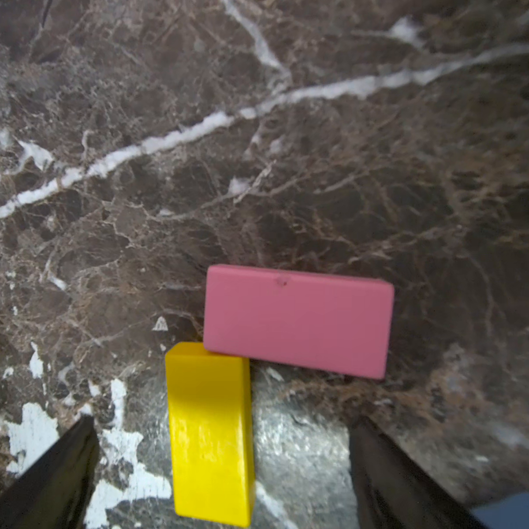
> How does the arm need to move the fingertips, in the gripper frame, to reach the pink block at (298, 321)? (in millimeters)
25 millimetres to the right, 29 millimetres up, 18 millimetres forward
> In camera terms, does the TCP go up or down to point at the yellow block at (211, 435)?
down
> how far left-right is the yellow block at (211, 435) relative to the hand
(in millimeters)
4 millimetres to the left
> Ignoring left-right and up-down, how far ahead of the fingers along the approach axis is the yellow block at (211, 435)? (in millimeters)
~9 millimetres
